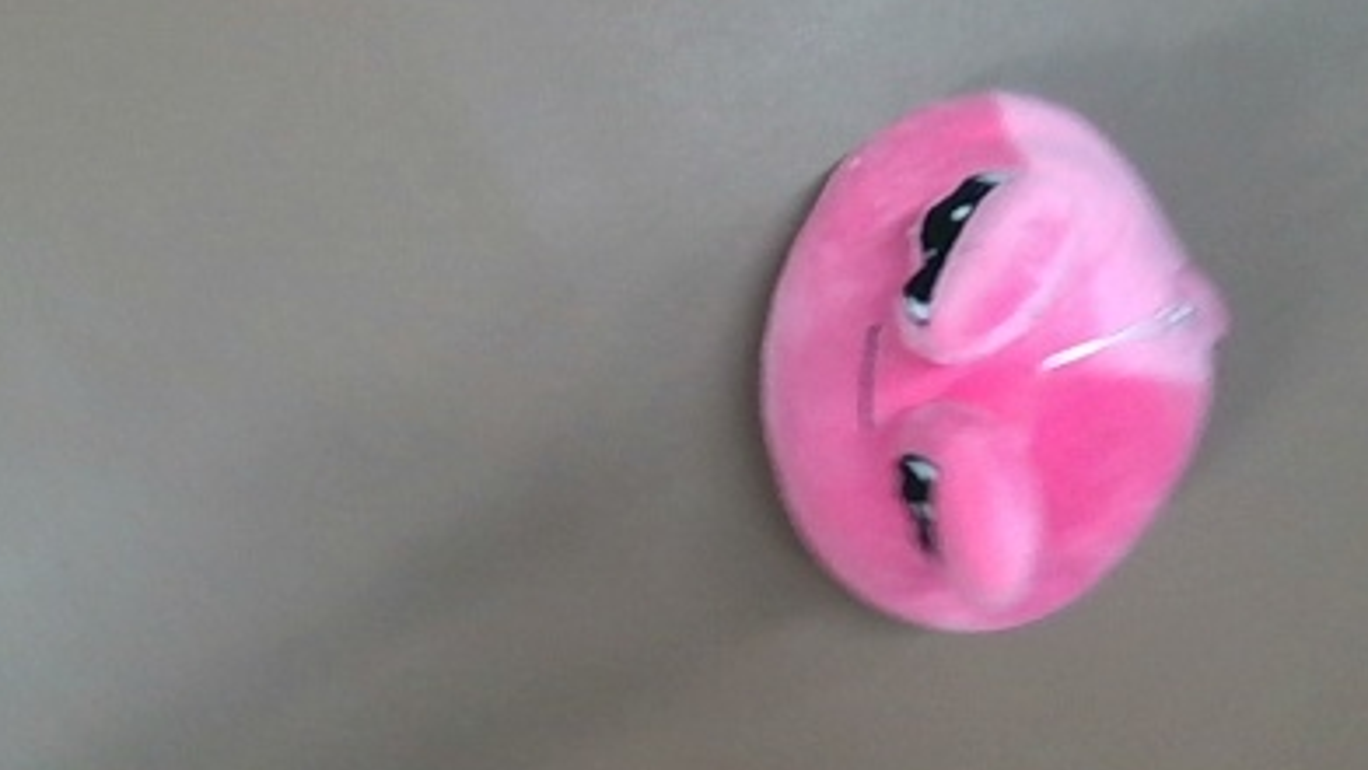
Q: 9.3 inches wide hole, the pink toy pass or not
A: yes
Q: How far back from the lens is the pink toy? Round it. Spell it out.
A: fifteen inches
